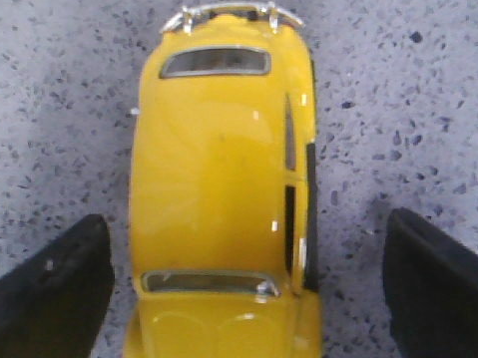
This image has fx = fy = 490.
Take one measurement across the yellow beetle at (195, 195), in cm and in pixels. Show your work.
Physical span ≈ 4.3 cm
Edges: (130, 195), (314, 195)
Span in pixels = 314 - 130 = 184 px
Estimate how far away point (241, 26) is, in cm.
12.0
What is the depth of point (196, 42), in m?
0.11
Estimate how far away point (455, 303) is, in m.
0.08
